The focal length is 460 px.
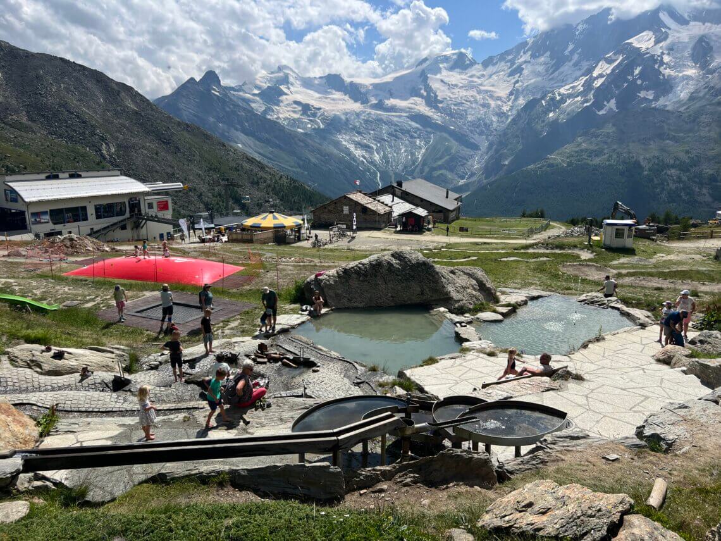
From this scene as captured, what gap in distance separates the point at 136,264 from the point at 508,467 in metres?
26.4

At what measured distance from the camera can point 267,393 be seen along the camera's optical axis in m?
13.4

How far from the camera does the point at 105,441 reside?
973 cm

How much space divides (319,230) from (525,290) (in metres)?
43.9

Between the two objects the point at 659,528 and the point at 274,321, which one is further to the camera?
the point at 274,321

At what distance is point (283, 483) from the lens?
7410 millimetres

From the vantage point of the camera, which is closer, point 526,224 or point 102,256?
point 102,256

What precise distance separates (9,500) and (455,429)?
7.39 metres

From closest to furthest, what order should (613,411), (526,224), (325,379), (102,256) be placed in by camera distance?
(613,411) < (325,379) < (102,256) < (526,224)

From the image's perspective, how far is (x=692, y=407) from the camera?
10125 mm

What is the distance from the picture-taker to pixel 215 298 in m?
24.1

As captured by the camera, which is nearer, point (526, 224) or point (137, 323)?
point (137, 323)

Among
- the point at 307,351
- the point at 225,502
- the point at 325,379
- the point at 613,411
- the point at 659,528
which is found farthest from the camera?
the point at 307,351

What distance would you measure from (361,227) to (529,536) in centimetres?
6498

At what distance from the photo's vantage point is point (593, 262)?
37.5 metres

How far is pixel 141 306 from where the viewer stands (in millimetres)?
21422

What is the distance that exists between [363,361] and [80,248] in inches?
1134

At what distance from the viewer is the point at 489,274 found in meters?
33.0

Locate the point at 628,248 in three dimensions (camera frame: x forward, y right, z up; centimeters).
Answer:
(4325, 2513, 202)

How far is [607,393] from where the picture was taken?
12.6m

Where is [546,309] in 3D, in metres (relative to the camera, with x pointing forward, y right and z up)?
(24.61, 9.91, -2.09)

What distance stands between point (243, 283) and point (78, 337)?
11044mm

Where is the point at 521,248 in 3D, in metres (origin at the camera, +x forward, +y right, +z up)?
(46.25, 16.15, 2.16)
